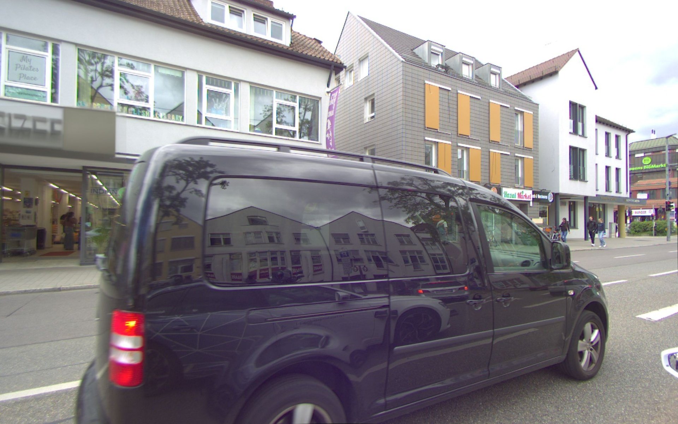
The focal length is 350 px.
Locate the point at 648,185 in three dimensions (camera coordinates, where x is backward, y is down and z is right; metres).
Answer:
(-59.55, -4.73, 52.64)

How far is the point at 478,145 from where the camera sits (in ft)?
65.3

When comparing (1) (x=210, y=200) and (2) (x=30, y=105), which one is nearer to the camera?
(1) (x=210, y=200)

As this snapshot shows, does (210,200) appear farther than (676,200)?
No

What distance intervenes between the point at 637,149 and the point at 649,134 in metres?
4.72

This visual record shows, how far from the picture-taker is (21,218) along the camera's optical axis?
1.32 meters

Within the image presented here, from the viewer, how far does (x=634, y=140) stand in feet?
217

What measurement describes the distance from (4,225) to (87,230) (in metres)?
0.25

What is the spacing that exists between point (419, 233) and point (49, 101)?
500 inches

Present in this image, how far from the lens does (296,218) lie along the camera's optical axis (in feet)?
6.03

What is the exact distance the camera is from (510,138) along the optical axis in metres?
21.6

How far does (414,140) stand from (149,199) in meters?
16.9

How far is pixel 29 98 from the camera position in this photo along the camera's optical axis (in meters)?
10.2

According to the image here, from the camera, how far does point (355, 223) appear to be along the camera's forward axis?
9.80 ft

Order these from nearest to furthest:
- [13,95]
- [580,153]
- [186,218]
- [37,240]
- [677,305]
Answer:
[186,218] < [37,240] < [677,305] < [13,95] < [580,153]

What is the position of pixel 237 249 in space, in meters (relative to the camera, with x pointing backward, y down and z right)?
(-2.96, 0.29, -0.89)

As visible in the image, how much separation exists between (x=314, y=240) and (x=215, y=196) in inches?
55.9

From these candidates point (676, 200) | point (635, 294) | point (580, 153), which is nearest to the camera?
point (635, 294)

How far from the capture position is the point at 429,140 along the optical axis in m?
18.4

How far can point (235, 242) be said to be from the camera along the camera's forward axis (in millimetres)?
3181

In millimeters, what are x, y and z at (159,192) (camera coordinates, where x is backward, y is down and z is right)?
(-1561, -97, -819)

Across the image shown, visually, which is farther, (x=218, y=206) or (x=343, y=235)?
(x=343, y=235)

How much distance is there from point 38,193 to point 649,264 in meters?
14.7
